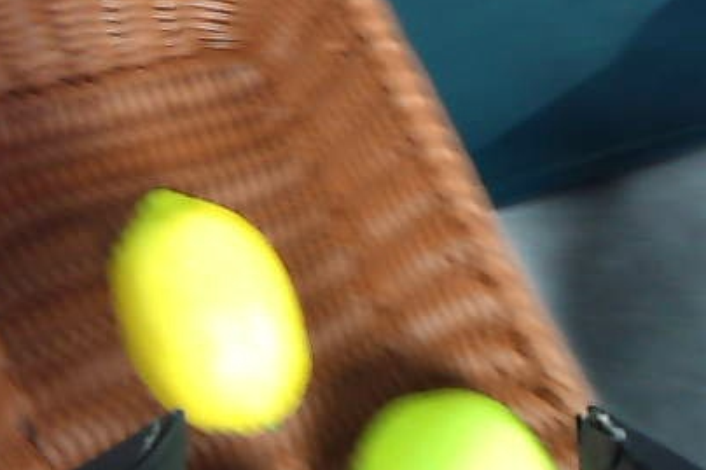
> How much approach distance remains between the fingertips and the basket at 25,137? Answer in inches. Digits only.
6.8
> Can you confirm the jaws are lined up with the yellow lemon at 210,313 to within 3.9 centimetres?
no
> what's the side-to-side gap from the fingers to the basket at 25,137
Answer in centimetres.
left 13.0
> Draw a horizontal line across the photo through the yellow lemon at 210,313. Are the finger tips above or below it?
below
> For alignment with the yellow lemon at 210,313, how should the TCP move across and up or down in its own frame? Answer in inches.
left 2.0 and down 0.9
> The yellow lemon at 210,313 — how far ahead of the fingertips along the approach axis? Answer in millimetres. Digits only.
102
